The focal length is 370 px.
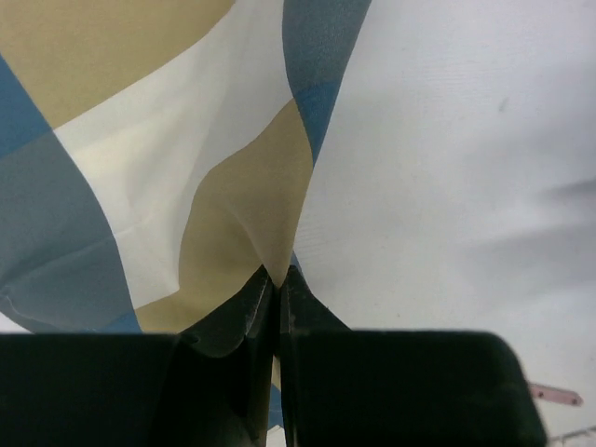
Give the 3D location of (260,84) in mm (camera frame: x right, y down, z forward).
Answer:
(-23, -99, 248)

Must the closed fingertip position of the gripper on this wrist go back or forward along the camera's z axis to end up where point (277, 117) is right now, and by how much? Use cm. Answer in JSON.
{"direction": "forward", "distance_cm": 10.6}

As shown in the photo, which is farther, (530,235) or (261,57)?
(530,235)

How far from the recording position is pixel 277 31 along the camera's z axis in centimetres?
24.0

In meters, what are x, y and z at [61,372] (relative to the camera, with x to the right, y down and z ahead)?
(-0.020, 0.013, 0.032)

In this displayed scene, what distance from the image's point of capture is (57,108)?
233 millimetres

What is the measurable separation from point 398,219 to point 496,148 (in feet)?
0.323

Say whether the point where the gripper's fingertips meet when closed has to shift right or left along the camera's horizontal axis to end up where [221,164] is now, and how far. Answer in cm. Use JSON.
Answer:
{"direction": "left", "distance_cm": 4.6}

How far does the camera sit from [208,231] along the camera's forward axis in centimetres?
24.8

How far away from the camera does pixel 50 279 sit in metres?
0.259

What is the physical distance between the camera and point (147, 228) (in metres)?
0.262

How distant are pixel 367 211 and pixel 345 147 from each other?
0.174ft

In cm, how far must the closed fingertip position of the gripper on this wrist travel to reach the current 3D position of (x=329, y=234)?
14.0

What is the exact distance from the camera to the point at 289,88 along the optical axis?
251 millimetres

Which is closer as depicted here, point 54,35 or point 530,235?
point 54,35

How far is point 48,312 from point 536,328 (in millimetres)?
423

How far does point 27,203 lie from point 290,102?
0.193 m

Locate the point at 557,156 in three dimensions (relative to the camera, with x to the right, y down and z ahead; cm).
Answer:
(22.1, -6.1, 30.2)

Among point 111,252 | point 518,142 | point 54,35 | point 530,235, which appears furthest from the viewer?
point 530,235

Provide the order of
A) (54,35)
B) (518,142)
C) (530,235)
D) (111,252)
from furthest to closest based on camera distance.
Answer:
(530,235), (518,142), (111,252), (54,35)

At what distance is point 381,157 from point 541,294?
211 millimetres

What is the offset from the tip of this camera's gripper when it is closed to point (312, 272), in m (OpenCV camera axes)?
(0.020, 0.017, 0.141)

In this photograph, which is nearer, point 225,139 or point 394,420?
point 394,420

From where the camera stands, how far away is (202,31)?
9.20 inches

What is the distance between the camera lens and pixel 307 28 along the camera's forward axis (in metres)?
0.242

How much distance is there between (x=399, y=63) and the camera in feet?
0.852

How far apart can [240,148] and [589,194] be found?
30.4 cm
